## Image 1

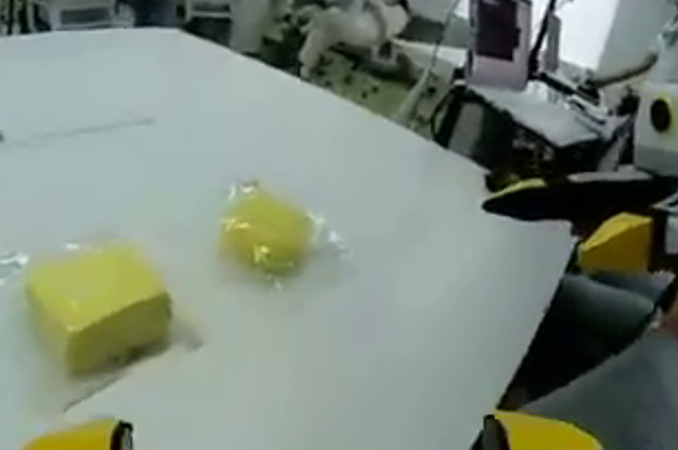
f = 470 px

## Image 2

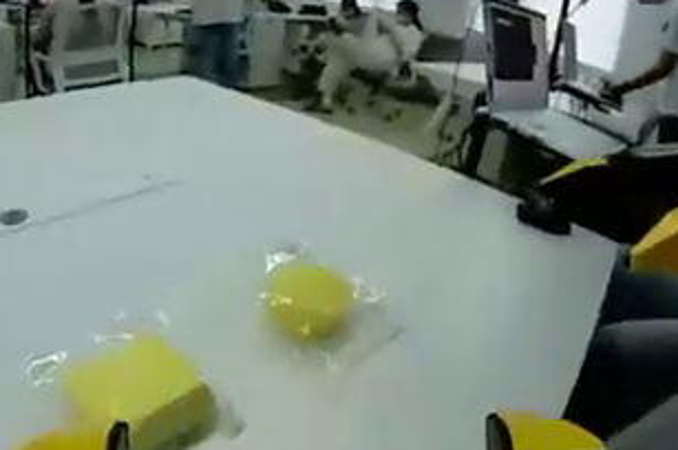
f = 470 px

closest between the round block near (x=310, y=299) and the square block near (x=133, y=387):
The square block.
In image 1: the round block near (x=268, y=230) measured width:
3 inches.
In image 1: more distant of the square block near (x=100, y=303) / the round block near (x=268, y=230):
The round block.
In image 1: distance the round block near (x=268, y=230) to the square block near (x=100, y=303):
7 inches.
